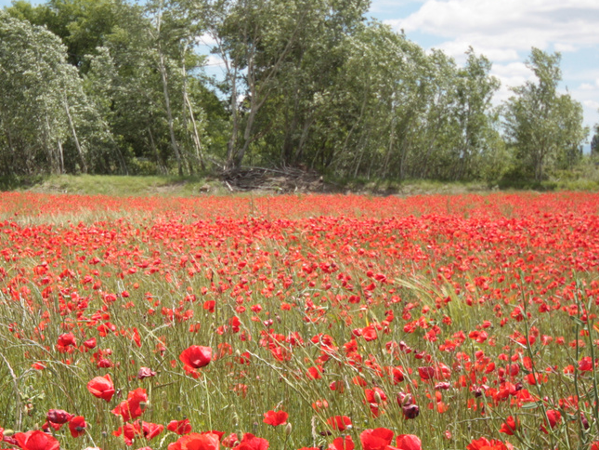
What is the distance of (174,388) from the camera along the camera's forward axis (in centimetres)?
333

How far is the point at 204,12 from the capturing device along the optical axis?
3443cm

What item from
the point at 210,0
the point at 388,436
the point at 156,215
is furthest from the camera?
the point at 210,0

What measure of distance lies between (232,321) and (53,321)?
970 mm

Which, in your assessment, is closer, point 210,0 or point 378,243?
point 378,243

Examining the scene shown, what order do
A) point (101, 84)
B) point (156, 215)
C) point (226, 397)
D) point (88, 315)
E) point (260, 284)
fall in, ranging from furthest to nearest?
point (101, 84) > point (156, 215) > point (260, 284) > point (88, 315) > point (226, 397)

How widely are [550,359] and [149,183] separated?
2988 centimetres

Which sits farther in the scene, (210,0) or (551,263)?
(210,0)

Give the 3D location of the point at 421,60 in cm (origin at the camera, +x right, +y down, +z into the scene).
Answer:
(548, -759, 3751)

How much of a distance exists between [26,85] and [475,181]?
74.6 ft

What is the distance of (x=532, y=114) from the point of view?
138 ft

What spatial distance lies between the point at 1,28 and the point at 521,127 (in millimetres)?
26591

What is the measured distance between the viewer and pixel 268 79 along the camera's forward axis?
120 feet

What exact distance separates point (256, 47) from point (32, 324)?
3367 centimetres

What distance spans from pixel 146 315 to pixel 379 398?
7.12 feet

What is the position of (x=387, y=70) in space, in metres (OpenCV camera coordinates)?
(3.78, -6.88, 35.80)

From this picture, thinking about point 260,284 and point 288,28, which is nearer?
point 260,284

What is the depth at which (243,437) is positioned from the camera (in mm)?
1732

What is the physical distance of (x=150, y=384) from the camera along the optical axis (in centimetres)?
304

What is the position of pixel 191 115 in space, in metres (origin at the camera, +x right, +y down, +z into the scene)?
(-5.24, -5.18, 36.52)

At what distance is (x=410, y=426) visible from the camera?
2.88 metres

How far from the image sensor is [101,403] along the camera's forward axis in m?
2.92

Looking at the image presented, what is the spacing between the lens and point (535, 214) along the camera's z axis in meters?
14.7
